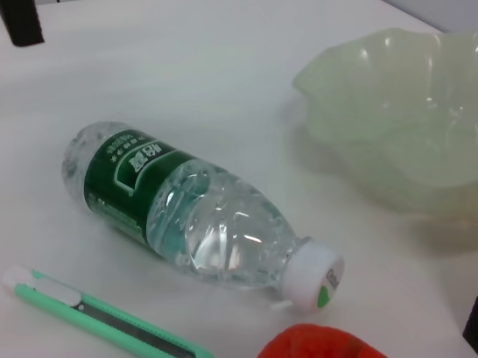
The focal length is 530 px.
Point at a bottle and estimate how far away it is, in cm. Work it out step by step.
Location: (210, 224)
Opposite edges: (177, 266), (225, 171)
Size in the image = √((225 - 177)² + (266 - 171)²) = 106 px
Actual size ≈ 5.9 cm
Distance from the camera = focal length · actual size / size in the image = 530 · 5.9 / 106 = 29.5 cm
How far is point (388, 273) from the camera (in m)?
0.304
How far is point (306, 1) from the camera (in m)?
0.703
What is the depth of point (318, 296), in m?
0.250
